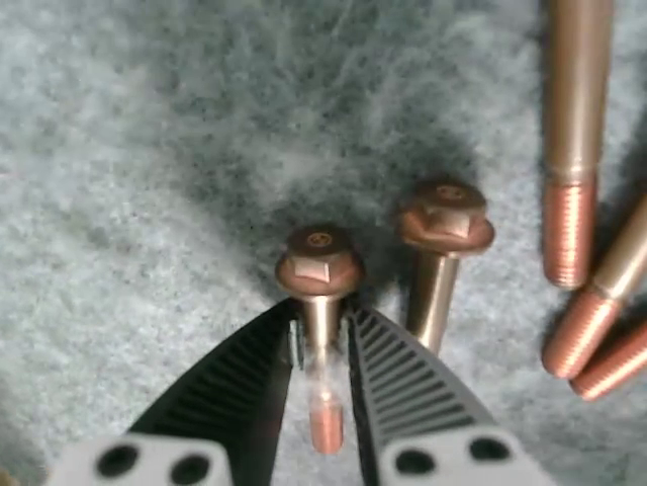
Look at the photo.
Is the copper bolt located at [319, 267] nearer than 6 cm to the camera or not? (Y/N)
N
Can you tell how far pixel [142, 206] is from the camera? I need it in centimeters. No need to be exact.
11
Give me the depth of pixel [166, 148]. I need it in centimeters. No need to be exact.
10
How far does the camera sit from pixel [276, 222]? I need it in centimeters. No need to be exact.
11
